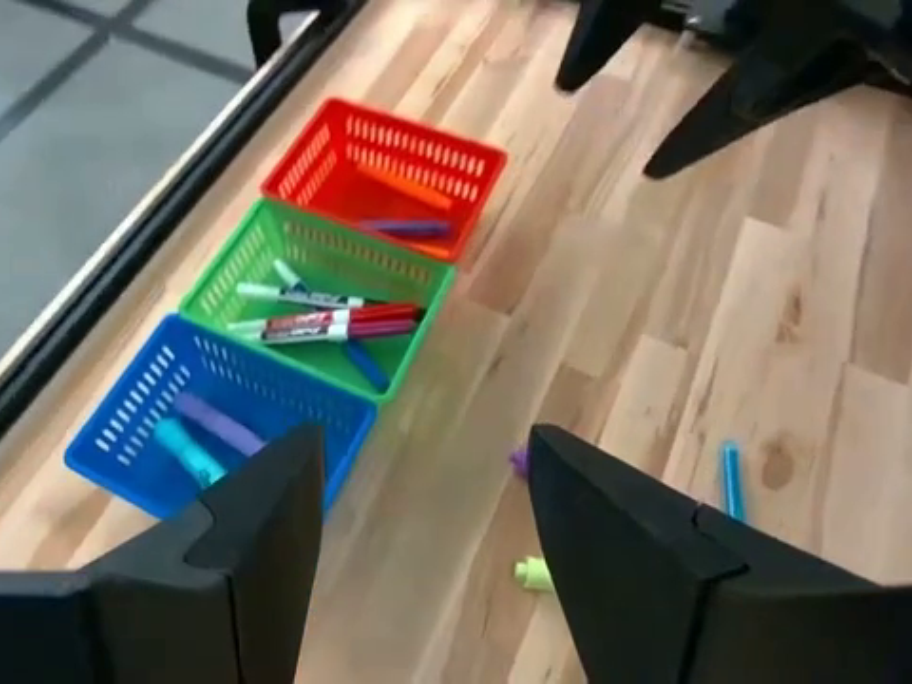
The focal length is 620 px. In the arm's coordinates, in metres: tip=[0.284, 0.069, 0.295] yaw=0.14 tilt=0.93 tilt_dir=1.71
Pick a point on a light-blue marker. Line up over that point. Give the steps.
Light-blue marker: pixel (730, 455)
Spot straight below the gripper: (404, 658)
Gap right in the picture ≈ 0.215 m
Gap up in the picture ≈ 0.117 m
Picture right, in the arm's axes = (cos(yaw), sin(yaw)) = (cos(0.14), sin(0.14)) = (0.990, 0.140)
Picture up, in the arm's axes = (-sin(yaw), cos(yaw)) = (-0.140, 0.990)
Move = gap right * picture right + gap up * picture up = 0.215 * (0.990, 0.140) + 0.117 * (-0.140, 0.990) = (0.196, 0.146) m
New position = tip + move = (0.284, 0.069) + (0.196, 0.146) = (0.480, 0.215) m
Distance to move = sqrt(0.196^2 + 0.146^2) = 0.244 m
Lined up to begin with (within 0.02 m)? 0.244 >= 0.02, so no
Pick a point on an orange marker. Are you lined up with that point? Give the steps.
Orange marker: pixel (422, 192)
Spot straight below the gripper: (404, 658)
Gap right in the picture ≈ 0.020 m
Gap up in the picture ≈ 0.336 m
Picture right, in the arm's axes = (cos(yaw), sin(yaw)) = (cos(0.14), sin(0.14)) = (0.990, 0.140)
Picture up, in the arm's axes = (-sin(yaw), cos(yaw)) = (-0.140, 0.990)
Move = gap right * picture right + gap up * picture up = 0.020 * (0.990, 0.140) + 0.336 * (-0.140, 0.990) = (-0.027, 0.335) m
New position = tip + move = (0.284, 0.069) + (-0.027, 0.335) = (0.257, 0.404) m
Distance to move = sqrt((-0.027)^2 + 0.335^2) = 0.336 m
Lined up (within 0.02 m)? 0.336 >= 0.02, so no
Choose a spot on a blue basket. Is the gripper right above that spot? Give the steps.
Blue basket: pixel (190, 360)
Spot straight below the gripper: (404, 658)
Gap right in the picture ≈ -0.144 m
Gap up in the picture ≈ 0.181 m
Picture right, in the arm's axes = (cos(yaw), sin(yaw)) = (cos(0.14), sin(0.14)) = (0.990, 0.140)
Picture up, in the arm's axes = (-sin(yaw), cos(yaw)) = (-0.140, 0.990)
Move = gap right * picture right + gap up * picture up = -0.144 * (0.990, 0.140) + 0.181 * (-0.140, 0.990) = (-0.168, 0.159) m
New position = tip + move = (0.284, 0.069) + (-0.168, 0.159) = (0.116, 0.228) m
Distance to move = sqrt((-0.168)^2 + 0.159^2) = 0.231 m
Lined up (within 0.02 m)? 0.231 >= 0.02, so no
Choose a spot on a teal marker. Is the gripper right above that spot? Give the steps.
Teal marker: pixel (202, 466)
Spot straight below the gripper: (404, 658)
Gap right in the picture ≈ -0.126 m
Gap up in the picture ≈ 0.107 m
Picture right, in the arm's axes = (cos(yaw), sin(yaw)) = (cos(0.14), sin(0.14)) = (0.990, 0.140)
Picture up, in the arm's axes = (-sin(yaw), cos(yaw)) = (-0.140, 0.990)
Move = gap right * picture right + gap up * picture up = -0.126 * (0.990, 0.140) + 0.107 * (-0.140, 0.990) = (-0.140, 0.088) m
New position = tip + move = (0.284, 0.069) + (-0.140, 0.088) = (0.144, 0.157) m
Distance to move = sqrt((-0.140)^2 + 0.088^2) = 0.165 m
Lined up (within 0.02 m)? 0.165 >= 0.02, so no
